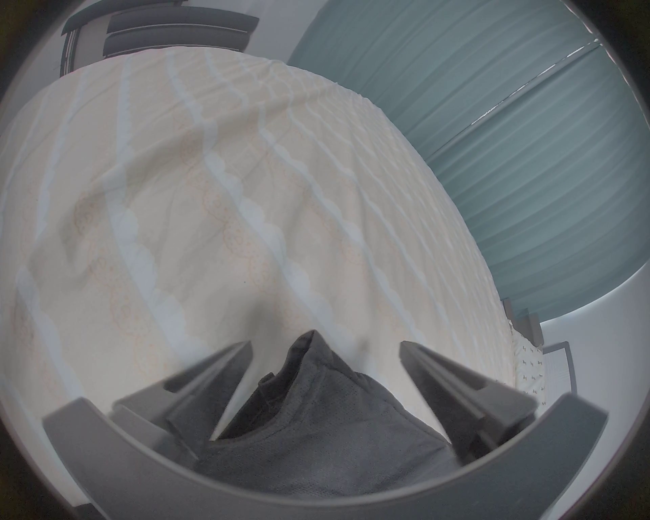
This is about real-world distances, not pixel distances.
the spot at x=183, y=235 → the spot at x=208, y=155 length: 0.073 m
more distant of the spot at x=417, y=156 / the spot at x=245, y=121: The spot at x=417, y=156
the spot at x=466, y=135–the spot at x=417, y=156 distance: 0.560 m
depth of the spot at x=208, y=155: 0.111 m
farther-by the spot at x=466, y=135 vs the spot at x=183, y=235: 0.693 m
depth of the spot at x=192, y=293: 0.078 m
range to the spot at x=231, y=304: 0.087 m
